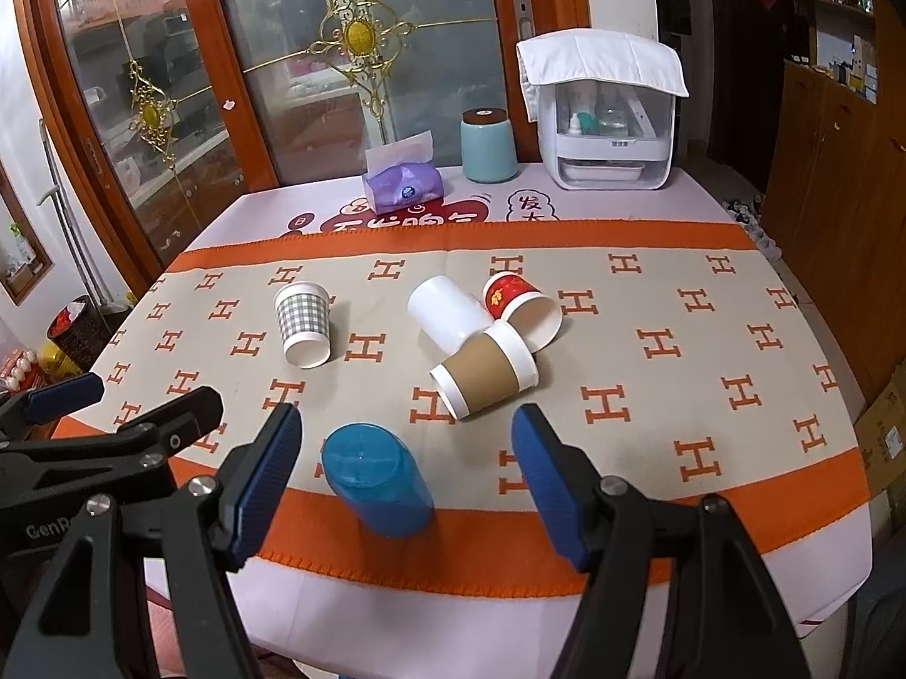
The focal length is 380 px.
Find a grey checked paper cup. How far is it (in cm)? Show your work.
Position in the image: (302, 302)
Edge pixels: (301, 282), (303, 368)
Size in the image = sqrt((303 - 301)^2 + (368 - 282)^2) = 86 px
True size: about 10.2 cm
Depth = focal length * true size / size in the image = 380 * 10.2 / 86 = 45.1 cm
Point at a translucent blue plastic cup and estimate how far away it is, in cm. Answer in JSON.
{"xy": [372, 472], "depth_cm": 23.0}
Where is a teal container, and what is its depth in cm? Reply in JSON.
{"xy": [486, 129], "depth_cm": 64.4}
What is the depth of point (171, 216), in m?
1.462
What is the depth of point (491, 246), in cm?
55.6
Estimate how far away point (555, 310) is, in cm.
38.1
